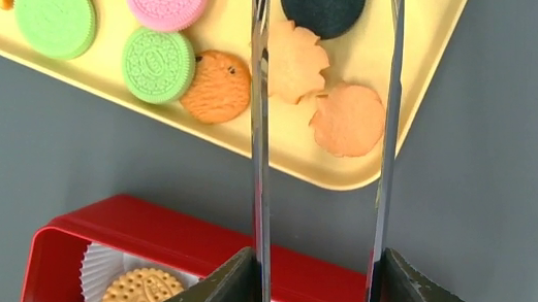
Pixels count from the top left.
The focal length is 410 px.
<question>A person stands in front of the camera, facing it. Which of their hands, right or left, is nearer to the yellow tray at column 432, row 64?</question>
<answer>Left</answer>
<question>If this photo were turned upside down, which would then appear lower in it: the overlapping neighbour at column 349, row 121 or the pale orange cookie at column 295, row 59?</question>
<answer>The pale orange cookie</answer>
